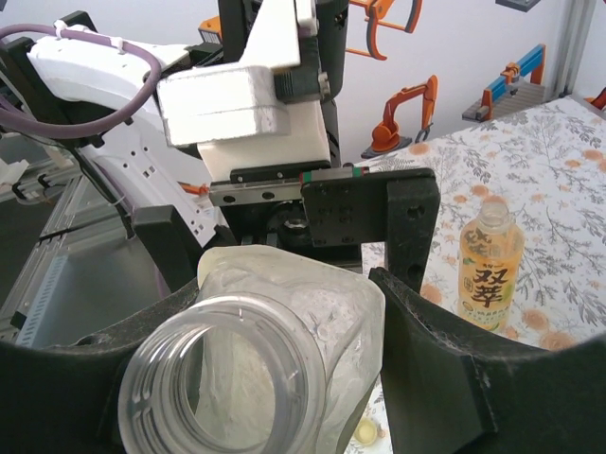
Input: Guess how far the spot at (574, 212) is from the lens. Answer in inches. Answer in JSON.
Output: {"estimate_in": 23.0}
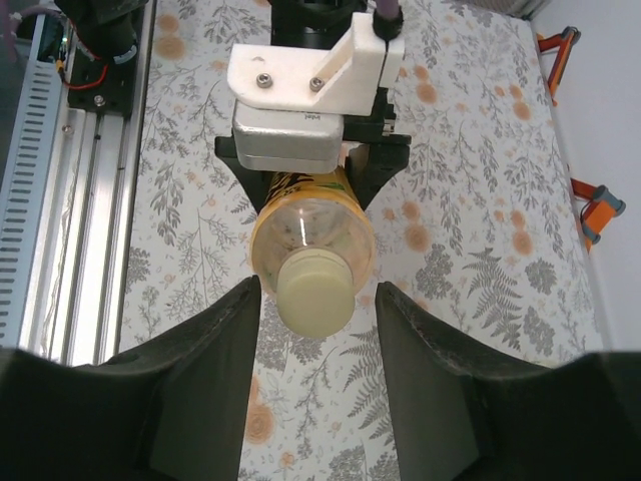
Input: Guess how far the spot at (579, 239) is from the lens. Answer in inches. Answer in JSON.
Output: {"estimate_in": 26.7}
